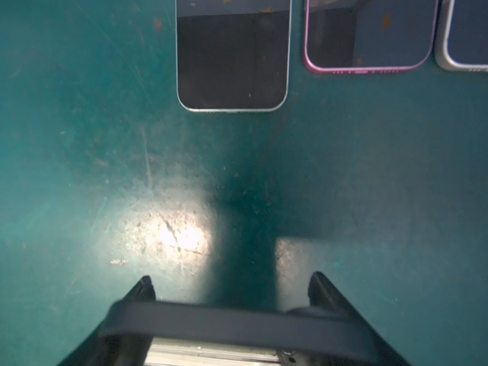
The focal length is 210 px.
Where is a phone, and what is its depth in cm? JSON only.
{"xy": [232, 34], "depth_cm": 12.9}
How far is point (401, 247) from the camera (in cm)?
13.7
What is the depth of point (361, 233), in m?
0.139
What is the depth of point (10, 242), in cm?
16.5
